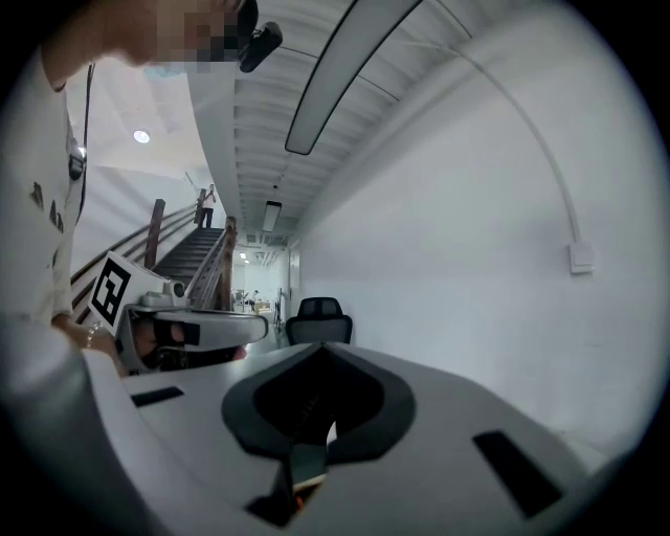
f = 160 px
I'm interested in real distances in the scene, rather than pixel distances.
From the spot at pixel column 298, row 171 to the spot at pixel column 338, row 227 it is 86 centimetres.
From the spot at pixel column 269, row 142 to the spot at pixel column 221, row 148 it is 44 centimetres.
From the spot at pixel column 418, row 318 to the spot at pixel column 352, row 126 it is 150 centimetres.
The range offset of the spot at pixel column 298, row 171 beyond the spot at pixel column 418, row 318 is 96 centimetres.
